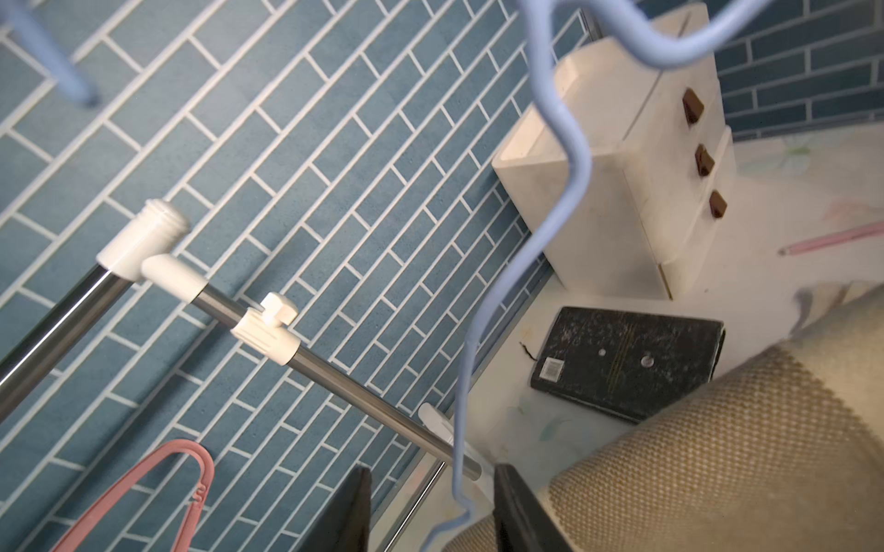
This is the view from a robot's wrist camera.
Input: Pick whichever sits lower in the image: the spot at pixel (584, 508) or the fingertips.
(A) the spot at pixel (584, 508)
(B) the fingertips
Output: (A) the spot at pixel (584, 508)
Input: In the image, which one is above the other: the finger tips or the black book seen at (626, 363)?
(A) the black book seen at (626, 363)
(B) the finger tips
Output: (A) the black book seen at (626, 363)
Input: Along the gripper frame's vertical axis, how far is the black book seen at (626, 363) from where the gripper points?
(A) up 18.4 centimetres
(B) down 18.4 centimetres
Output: (B) down 18.4 centimetres
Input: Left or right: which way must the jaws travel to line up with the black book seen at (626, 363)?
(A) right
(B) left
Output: (A) right
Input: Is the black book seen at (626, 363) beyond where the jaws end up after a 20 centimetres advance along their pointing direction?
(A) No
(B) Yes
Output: (B) Yes
